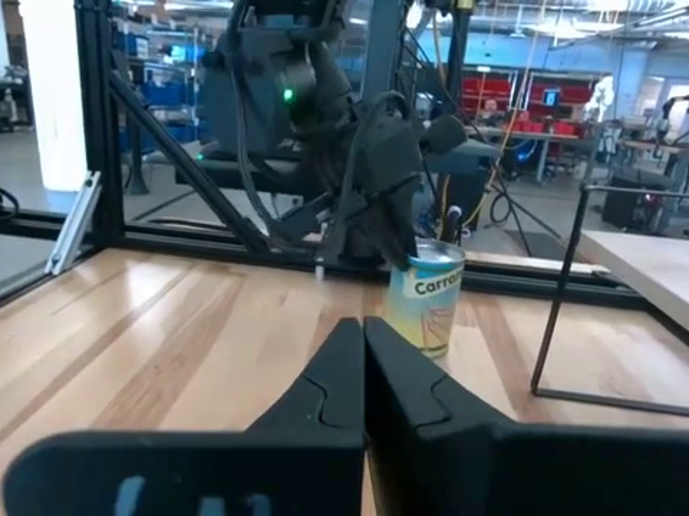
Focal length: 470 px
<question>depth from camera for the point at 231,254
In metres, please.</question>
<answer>Roughly 0.632 metres.</answer>
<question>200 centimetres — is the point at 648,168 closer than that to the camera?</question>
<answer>No.</answer>
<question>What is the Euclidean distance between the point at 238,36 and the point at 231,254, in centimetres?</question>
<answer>About 38.0 centimetres.</answer>
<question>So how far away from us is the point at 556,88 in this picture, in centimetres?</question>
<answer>Depth: 410.2 centimetres.</answer>
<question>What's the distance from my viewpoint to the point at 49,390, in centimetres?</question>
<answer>33.8 centimetres.</answer>
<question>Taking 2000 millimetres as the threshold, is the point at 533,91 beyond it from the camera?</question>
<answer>Yes.</answer>
